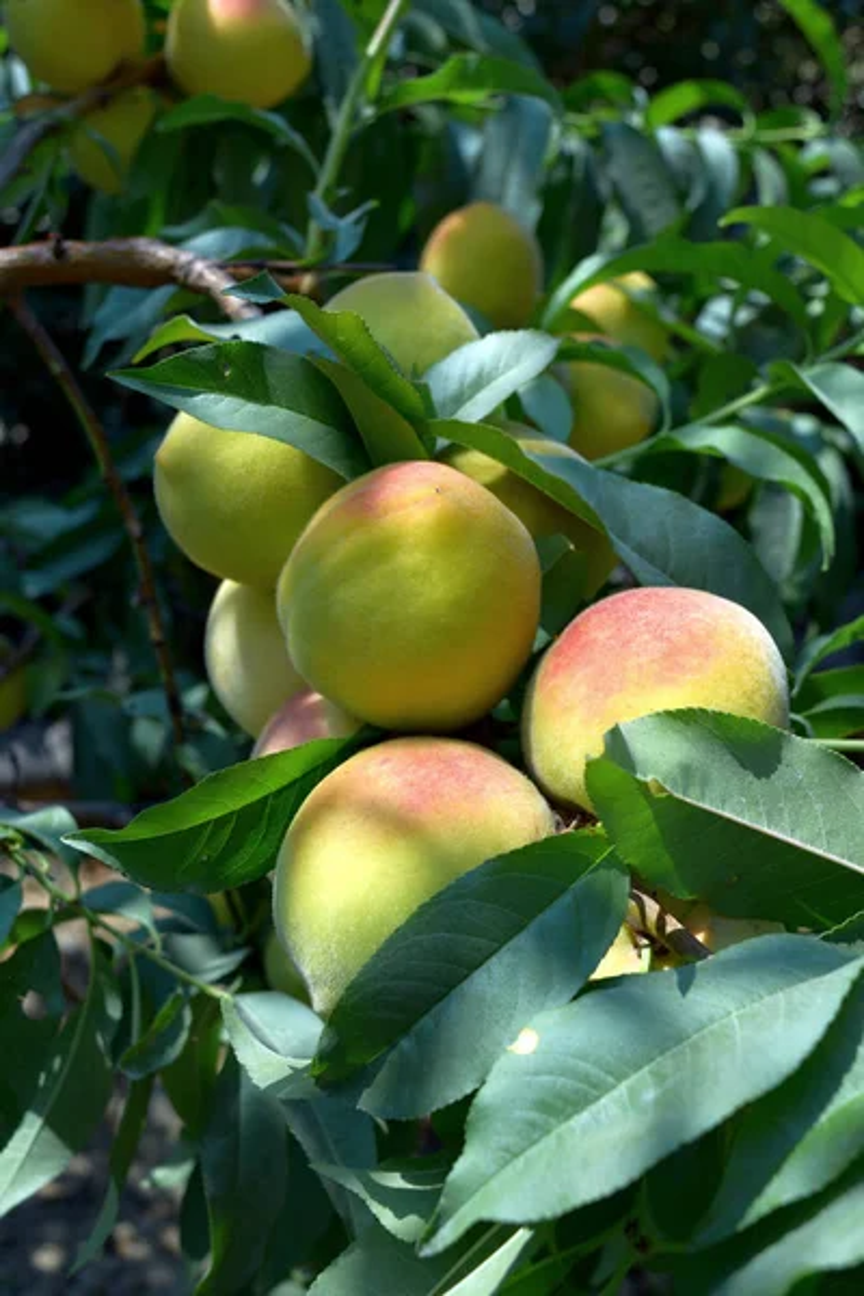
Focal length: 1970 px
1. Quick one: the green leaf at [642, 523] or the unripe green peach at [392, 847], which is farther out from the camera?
the green leaf
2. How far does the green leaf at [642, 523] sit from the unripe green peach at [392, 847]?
approximately 12.7 cm
